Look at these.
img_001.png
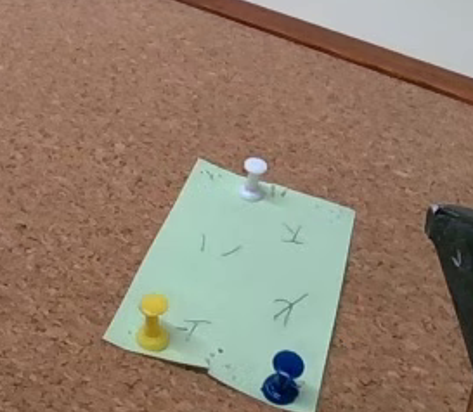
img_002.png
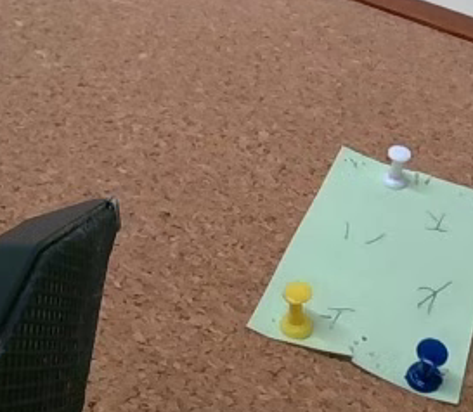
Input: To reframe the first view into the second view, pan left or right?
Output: left
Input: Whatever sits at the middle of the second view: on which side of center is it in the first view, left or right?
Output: left
